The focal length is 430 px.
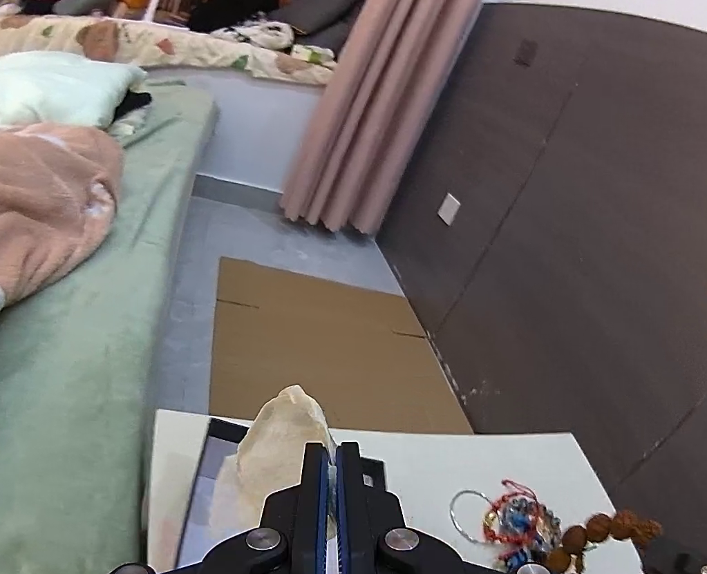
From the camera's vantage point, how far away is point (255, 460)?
0.13 meters

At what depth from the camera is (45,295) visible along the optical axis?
0.31m

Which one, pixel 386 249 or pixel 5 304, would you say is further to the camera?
pixel 386 249

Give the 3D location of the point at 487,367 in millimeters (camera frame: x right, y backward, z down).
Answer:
(366, -1104, 210)

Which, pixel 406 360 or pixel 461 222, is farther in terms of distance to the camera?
pixel 461 222

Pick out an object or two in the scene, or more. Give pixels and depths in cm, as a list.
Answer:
- cloth pouch (283, 438): 13.2 cm
- bed (61, 383): 24.8 cm

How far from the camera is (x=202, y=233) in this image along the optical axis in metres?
1.43

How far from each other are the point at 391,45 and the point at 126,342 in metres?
1.42

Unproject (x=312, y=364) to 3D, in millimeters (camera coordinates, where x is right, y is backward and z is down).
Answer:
(-104, -1075, 198)

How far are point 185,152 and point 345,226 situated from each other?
1202mm

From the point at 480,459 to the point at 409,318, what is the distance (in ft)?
3.67

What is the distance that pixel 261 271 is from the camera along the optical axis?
135.6 centimetres

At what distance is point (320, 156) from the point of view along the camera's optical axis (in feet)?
5.00

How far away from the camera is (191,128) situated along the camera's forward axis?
902 mm

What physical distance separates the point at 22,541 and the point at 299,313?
1.09 m

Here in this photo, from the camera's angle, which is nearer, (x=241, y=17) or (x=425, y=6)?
(x=425, y=6)

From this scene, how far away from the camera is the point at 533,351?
96.6 centimetres

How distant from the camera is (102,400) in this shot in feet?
0.83
